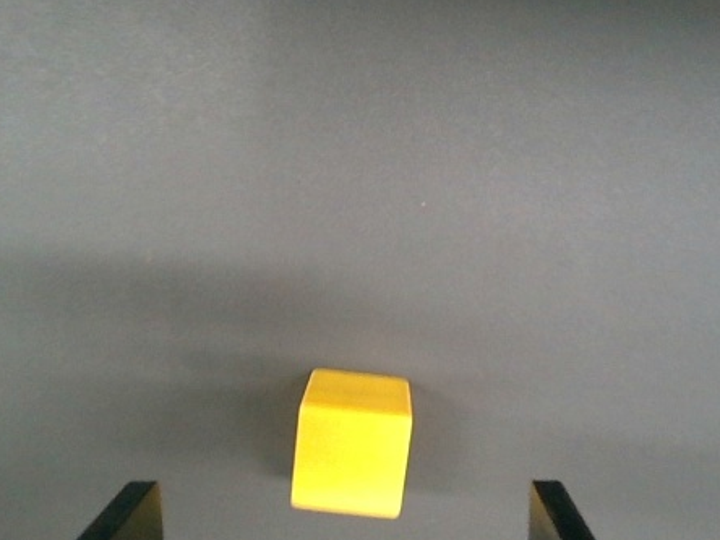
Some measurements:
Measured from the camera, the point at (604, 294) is 309mm away.
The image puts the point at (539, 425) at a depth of 320mm.
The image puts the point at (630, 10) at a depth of 288mm.
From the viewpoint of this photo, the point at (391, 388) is 301mm away.
